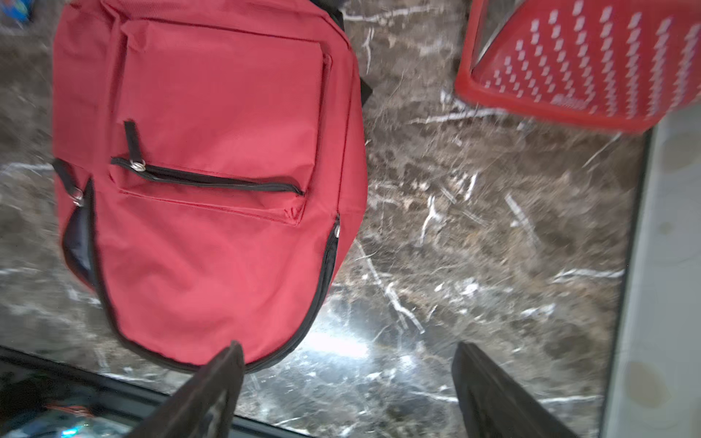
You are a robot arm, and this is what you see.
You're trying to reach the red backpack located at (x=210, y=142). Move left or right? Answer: left
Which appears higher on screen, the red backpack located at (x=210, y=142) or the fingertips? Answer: the red backpack located at (x=210, y=142)
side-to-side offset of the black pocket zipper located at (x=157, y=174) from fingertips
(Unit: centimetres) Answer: left: 22.7cm
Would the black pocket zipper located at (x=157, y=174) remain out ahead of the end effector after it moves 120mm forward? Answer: yes
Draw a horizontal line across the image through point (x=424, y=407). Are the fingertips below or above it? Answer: above
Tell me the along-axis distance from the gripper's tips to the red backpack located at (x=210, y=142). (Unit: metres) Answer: 0.227m
